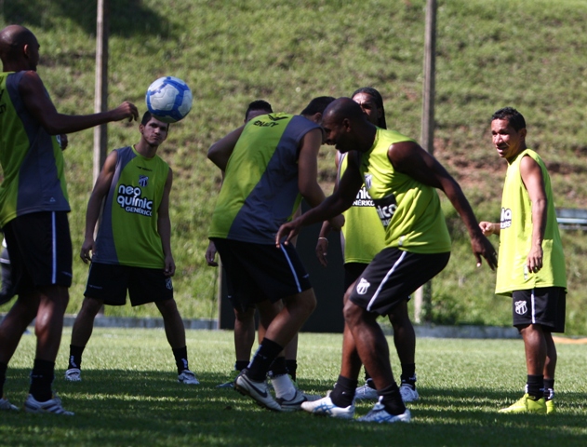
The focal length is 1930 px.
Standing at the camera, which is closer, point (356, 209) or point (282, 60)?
point (356, 209)

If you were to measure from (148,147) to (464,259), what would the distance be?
3472 centimetres

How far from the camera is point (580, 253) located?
51906 mm

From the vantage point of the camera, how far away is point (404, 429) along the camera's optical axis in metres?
10.8

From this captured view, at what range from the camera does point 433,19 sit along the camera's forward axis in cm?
4566

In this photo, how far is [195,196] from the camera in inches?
2219

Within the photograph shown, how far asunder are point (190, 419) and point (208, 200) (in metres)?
44.5

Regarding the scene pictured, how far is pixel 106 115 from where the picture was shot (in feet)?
36.7

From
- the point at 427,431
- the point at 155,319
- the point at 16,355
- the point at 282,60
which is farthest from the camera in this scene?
the point at 282,60

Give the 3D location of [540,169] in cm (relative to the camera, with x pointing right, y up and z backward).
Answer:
(175, 39, -1374)

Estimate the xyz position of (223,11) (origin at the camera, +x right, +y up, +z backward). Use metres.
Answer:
(-2.87, 8.72, -79.69)

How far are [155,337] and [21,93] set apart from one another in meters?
22.0

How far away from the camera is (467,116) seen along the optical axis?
67.4 meters

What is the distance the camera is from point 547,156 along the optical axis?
2434 inches

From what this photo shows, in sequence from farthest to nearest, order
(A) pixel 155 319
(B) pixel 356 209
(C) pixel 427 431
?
(A) pixel 155 319
(B) pixel 356 209
(C) pixel 427 431

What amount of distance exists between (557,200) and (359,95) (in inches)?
1671

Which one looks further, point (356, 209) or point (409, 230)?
point (356, 209)

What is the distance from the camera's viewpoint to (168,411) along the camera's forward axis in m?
12.2

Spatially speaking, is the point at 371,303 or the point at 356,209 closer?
the point at 371,303

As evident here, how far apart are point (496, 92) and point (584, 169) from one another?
10.8m

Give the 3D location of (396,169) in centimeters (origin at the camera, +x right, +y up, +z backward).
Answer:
(61, 32, -1148)

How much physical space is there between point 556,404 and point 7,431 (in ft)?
18.2

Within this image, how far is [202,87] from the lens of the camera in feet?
226
